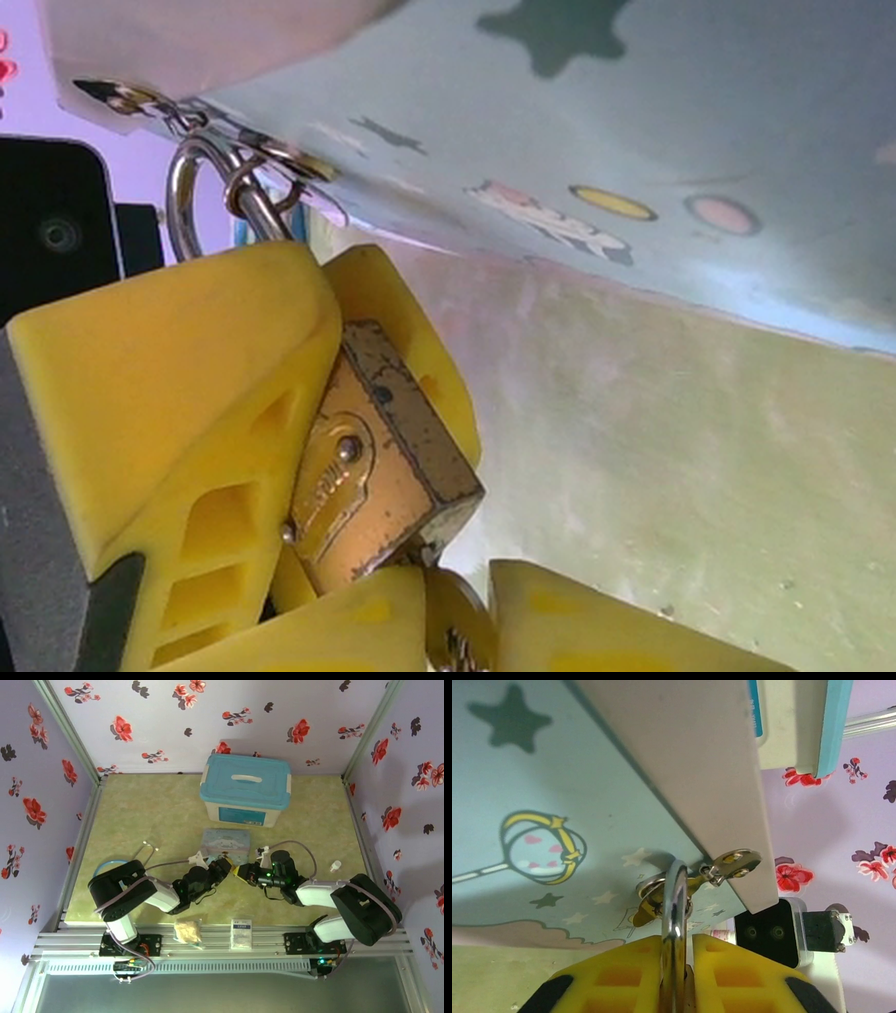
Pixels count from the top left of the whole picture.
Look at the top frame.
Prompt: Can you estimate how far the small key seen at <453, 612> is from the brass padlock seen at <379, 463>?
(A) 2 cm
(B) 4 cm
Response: A

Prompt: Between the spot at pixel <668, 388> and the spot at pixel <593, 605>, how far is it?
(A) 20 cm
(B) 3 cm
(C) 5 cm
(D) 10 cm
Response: D

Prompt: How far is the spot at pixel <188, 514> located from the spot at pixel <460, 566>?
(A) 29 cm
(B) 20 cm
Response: B

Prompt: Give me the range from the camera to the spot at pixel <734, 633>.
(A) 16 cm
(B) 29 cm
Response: A

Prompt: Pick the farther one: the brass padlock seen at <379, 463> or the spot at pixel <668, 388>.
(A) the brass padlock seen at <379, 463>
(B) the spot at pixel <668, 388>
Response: B

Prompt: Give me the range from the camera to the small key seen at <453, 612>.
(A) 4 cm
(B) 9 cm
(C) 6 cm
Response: B

